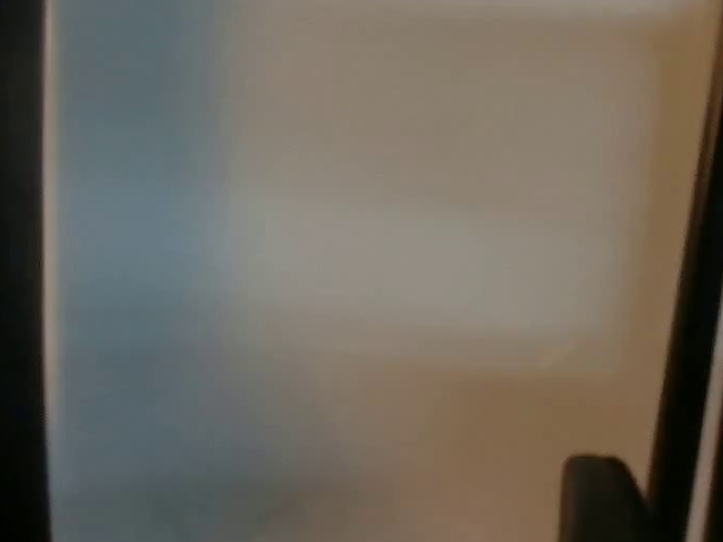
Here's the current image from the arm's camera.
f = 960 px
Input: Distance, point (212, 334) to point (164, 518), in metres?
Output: 0.036 m
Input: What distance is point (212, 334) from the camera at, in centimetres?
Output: 15.6 cm
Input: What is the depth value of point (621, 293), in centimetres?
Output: 14.4 cm
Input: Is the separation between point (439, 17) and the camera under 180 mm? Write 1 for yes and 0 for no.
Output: 1
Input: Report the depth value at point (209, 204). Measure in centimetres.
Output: 14.9 cm
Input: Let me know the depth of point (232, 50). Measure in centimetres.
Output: 14.1 cm
